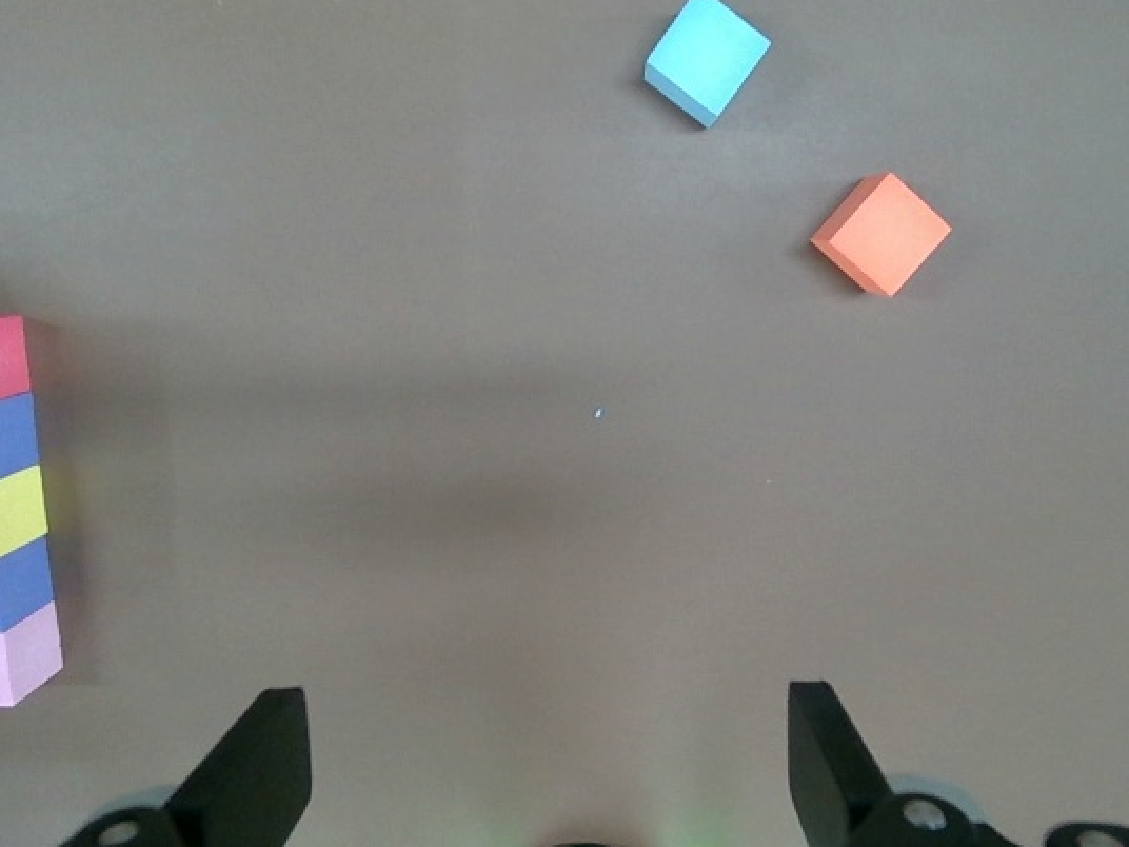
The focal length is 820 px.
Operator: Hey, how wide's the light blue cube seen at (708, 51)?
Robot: Around 5.8 centimetres.
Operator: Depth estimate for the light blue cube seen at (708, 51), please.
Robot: Around 53.8 centimetres.
